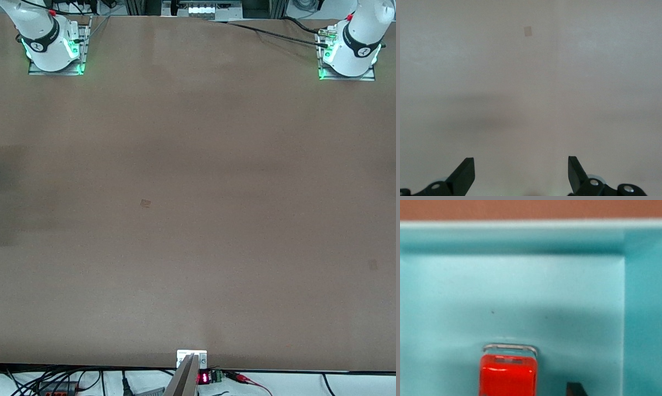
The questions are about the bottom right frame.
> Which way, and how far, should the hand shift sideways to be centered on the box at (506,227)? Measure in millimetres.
It's 16 millimetres right.
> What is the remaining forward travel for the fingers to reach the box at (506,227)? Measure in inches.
Approx. 2.0 inches.
